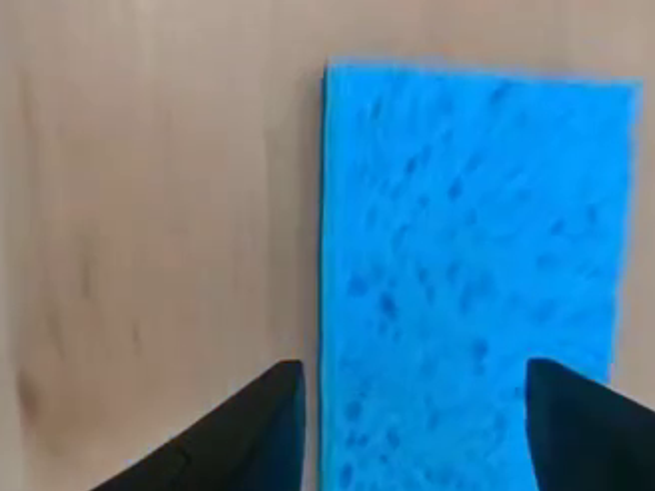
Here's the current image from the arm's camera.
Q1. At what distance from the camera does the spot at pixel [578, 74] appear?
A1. 5.7 inches

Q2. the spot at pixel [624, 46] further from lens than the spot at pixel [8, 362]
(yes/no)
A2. Yes

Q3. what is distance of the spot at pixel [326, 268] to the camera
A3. 4.8 inches

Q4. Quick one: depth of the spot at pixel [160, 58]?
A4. 4.8 inches

